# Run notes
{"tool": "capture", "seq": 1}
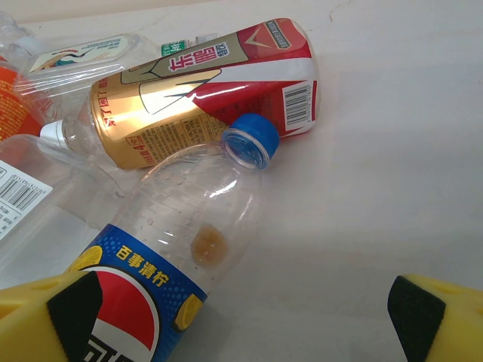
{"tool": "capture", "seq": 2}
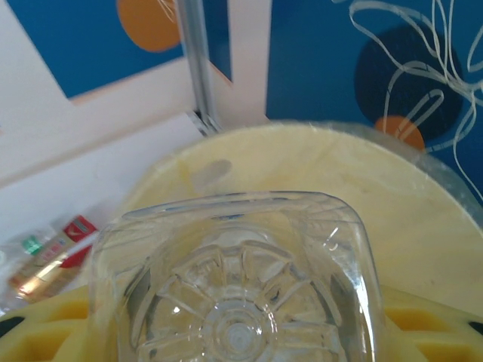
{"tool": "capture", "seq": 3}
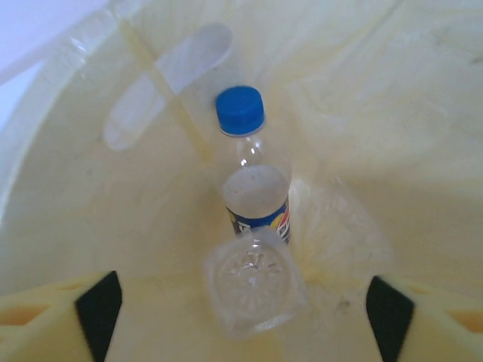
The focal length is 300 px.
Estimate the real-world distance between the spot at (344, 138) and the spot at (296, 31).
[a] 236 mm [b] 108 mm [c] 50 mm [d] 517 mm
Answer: b
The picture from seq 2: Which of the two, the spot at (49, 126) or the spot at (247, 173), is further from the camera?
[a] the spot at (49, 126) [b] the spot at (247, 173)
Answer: a
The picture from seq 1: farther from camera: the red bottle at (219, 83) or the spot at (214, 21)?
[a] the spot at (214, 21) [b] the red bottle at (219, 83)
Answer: a
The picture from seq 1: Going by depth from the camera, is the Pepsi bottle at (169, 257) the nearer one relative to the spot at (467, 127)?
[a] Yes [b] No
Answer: a
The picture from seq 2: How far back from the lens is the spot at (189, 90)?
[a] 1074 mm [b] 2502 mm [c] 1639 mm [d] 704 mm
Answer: d
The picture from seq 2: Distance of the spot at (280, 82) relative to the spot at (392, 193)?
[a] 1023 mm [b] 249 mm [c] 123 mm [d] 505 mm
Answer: b
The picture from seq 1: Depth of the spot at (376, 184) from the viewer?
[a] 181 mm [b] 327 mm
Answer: a
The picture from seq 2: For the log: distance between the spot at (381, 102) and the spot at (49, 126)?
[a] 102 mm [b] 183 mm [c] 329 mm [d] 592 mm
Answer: d
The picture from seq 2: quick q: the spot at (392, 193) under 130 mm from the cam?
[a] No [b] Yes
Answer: a
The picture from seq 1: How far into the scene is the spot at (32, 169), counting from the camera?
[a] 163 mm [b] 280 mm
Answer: a
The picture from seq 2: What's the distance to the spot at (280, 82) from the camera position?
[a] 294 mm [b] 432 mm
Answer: b
